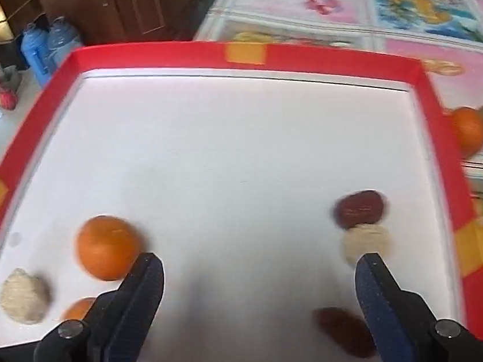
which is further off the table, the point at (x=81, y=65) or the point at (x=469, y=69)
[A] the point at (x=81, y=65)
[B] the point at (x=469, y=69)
A

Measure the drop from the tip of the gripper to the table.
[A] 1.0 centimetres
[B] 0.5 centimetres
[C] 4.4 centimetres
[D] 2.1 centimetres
C

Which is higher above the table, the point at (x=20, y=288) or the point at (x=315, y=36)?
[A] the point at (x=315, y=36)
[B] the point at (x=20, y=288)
B

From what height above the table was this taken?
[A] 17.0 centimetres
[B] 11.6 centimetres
A

